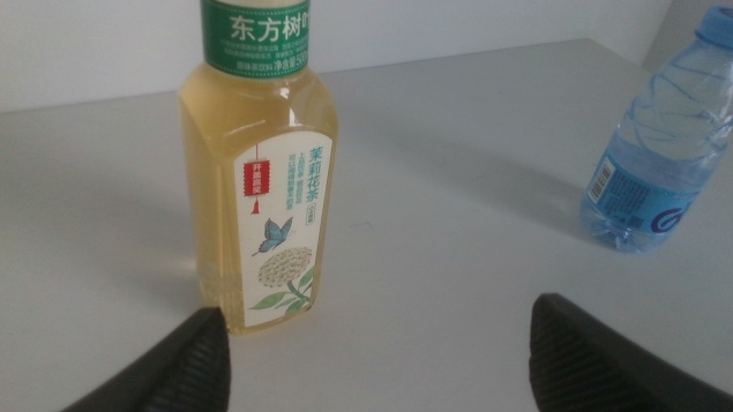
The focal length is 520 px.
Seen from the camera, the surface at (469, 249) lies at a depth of 14.2 inches.
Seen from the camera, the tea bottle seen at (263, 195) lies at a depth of 8.9 inches.
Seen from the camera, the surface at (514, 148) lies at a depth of 18.5 inches.
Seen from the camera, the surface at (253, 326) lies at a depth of 11.3 inches.
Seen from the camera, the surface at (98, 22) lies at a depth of 16.3 inches.
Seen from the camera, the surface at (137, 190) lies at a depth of 14.6 inches.
